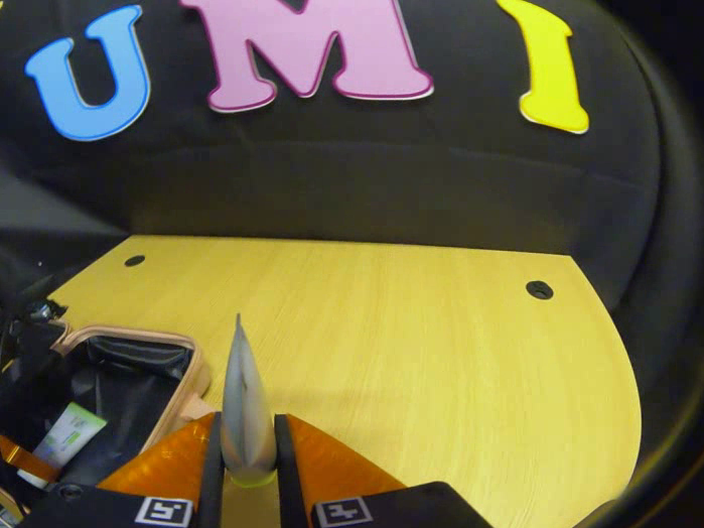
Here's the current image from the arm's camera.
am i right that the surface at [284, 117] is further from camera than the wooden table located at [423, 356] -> yes
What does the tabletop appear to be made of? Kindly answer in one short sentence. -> The tabletop appears to be made of light-coloured wood or a wood-effect laminate.
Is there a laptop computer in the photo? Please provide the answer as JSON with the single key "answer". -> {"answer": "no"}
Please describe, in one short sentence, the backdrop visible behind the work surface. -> The backdrop is a plain black covering with large colourful letters on it.
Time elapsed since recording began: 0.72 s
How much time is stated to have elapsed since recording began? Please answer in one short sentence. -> The stated elapsed time is 0.72 s.
